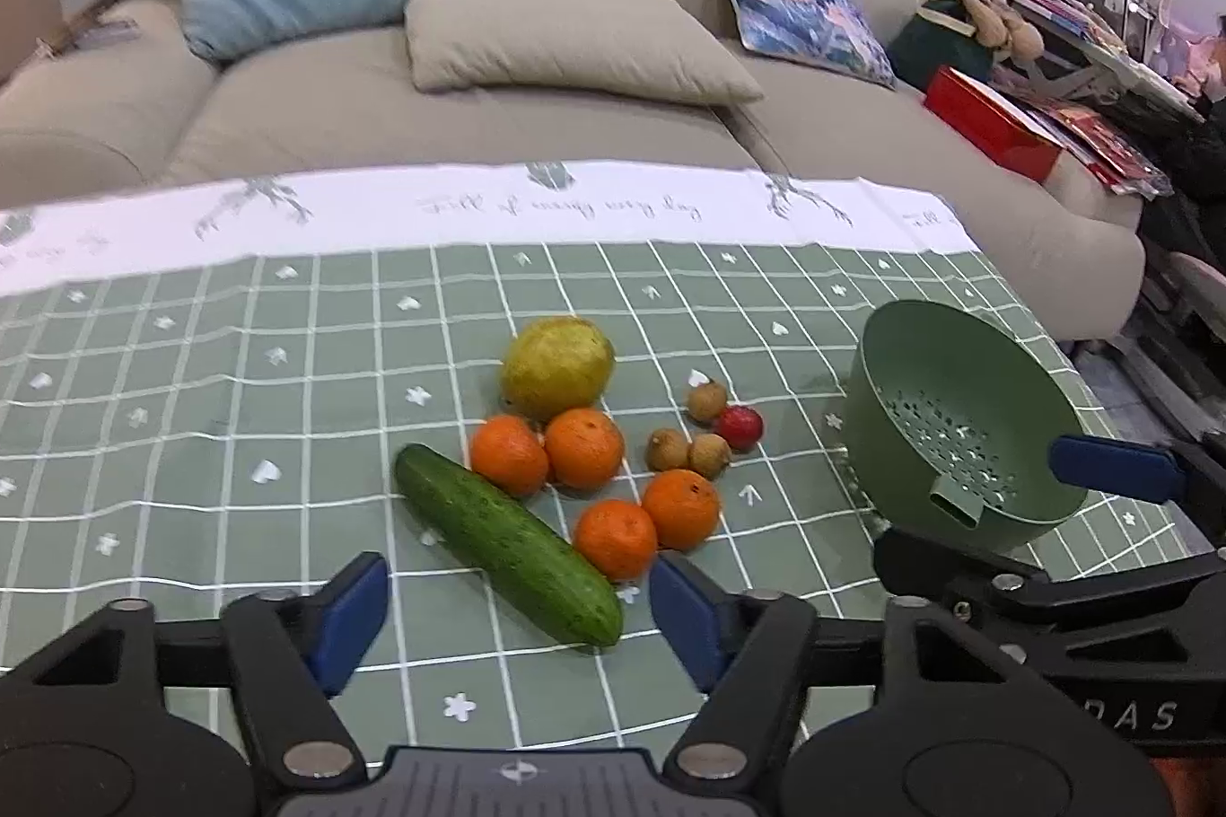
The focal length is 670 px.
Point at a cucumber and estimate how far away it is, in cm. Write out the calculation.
Position in the image: (506, 543)
Edges: (484, 574), (535, 515)
Apparent size = √((535 - 484)² + (574 - 515)²) = 78 px
Actual size ≈ 3.9 cm
Depth = focal length × actual size / apparent size = 670 × 3.9 / 78 = 33.5 cm
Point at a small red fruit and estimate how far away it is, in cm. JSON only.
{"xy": [739, 426], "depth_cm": 40.8}
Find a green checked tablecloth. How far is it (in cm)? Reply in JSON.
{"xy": [111, 453], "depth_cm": 36.9}
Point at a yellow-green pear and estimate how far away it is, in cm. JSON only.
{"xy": [556, 368], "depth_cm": 38.3}
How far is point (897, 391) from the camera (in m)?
0.455
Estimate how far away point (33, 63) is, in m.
0.692
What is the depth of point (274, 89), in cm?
78.7
